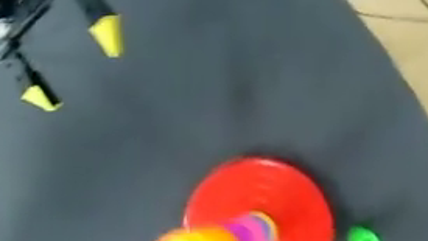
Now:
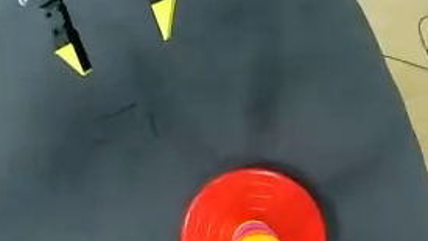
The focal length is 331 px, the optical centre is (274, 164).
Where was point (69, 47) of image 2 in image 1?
[34, 88]
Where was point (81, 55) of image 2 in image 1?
[48, 92]
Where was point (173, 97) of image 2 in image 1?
[152, 108]
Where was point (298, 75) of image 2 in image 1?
[270, 55]
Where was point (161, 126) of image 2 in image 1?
[147, 140]
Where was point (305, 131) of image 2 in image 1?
[290, 110]
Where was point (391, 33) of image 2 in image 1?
out of view
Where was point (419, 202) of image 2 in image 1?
out of view
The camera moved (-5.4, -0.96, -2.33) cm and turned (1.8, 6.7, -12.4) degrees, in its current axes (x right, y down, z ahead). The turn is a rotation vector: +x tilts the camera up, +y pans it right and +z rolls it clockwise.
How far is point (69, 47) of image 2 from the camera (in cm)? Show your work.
Match in image 1: (34, 88)
Lens distortion: too large to triangulate
Depth ≈ 26.2 cm
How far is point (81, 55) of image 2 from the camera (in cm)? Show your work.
Match in image 1: (48, 92)
Lens distortion: too large to triangulate
Depth ≈ 27.2 cm
